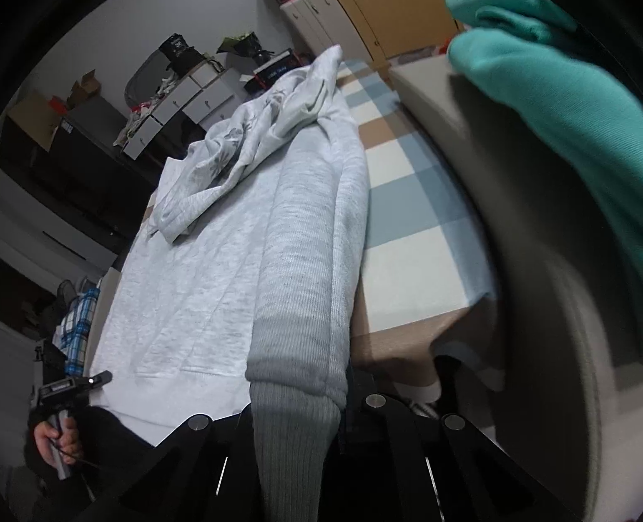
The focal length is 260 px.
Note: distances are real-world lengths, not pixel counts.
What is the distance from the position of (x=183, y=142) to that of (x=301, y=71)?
164.9 centimetres

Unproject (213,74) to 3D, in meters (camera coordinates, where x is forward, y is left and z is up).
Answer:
(1.149, 0.650, 1.141)

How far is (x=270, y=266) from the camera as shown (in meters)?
0.125

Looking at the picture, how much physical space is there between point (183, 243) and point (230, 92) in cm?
141.2

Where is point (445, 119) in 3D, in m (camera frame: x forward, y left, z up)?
(0.155, -0.091, 0.108)

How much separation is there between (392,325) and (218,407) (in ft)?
0.440

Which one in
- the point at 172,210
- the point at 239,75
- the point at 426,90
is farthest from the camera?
the point at 239,75

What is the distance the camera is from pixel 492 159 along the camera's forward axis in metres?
0.119

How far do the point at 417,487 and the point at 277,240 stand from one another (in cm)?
12.6

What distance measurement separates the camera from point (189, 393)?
0.553 feet

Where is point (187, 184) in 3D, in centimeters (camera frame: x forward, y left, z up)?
(31.4, 18.6, 11.0)

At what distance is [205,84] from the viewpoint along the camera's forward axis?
117.6 cm

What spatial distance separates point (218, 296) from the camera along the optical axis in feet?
0.706

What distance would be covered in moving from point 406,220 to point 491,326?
0.099 m

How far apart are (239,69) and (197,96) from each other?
14.84 inches

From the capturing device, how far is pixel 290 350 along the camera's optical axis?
0.085m

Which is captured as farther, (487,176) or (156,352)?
(156,352)

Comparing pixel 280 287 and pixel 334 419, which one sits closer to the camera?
pixel 334 419

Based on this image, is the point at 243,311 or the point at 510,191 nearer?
the point at 510,191

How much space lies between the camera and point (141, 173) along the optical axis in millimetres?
1536

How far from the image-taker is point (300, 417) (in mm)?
70

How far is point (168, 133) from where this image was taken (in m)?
1.532

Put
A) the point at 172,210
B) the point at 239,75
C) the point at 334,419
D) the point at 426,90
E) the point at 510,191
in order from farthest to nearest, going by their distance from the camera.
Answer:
1. the point at 239,75
2. the point at 172,210
3. the point at 426,90
4. the point at 510,191
5. the point at 334,419
